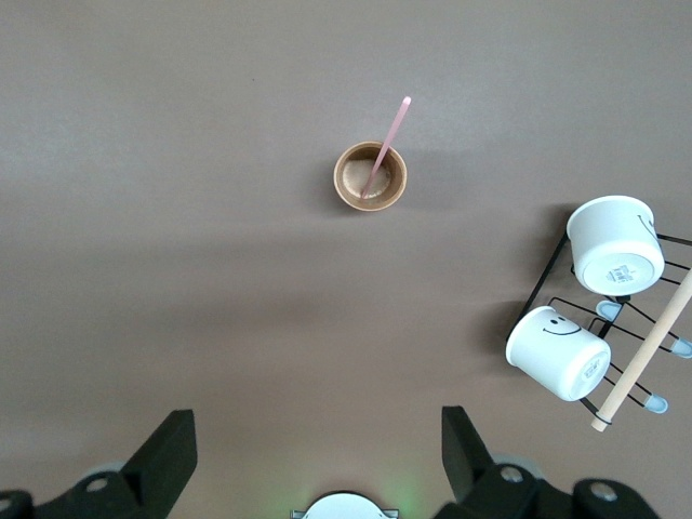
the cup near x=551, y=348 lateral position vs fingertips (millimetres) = right 256
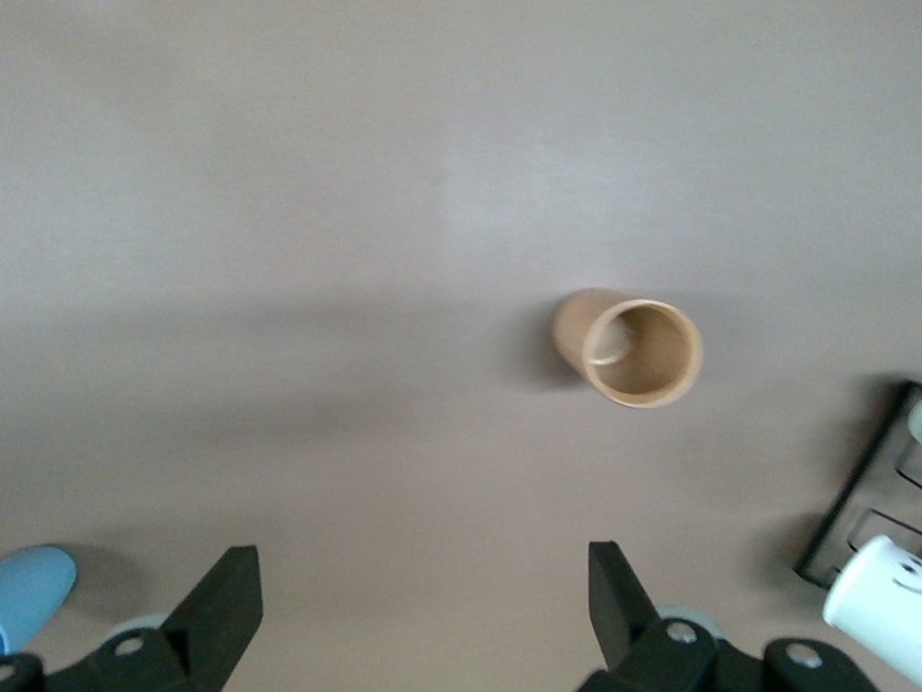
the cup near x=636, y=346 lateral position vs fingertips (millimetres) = right 171
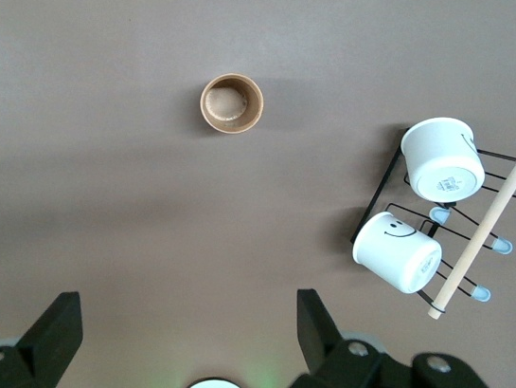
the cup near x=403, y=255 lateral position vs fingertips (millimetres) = right 270
